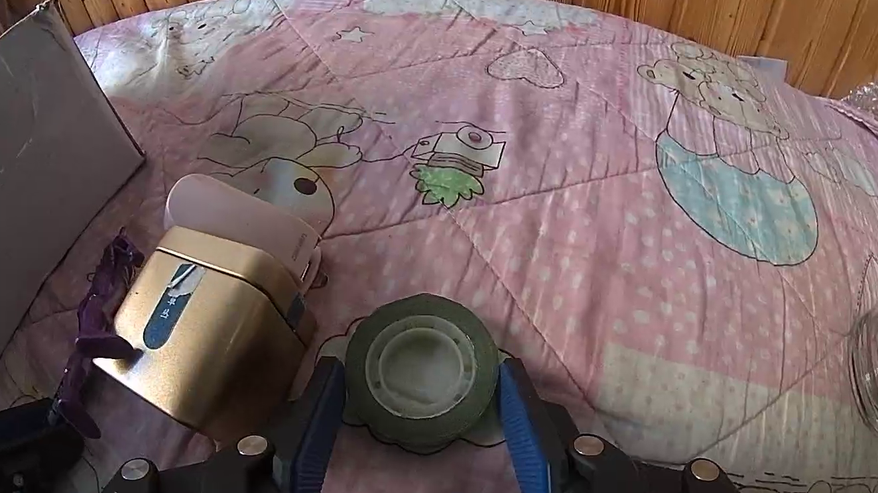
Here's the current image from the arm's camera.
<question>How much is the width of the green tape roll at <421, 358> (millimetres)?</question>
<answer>roughly 47 millimetres</answer>
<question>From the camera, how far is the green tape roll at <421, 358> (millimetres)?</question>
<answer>roughly 124 millimetres</answer>
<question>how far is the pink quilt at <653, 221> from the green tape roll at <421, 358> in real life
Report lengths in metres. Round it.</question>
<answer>roughly 0.11 metres</answer>
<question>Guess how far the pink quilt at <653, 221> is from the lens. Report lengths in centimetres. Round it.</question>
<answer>roughly 15 centimetres</answer>
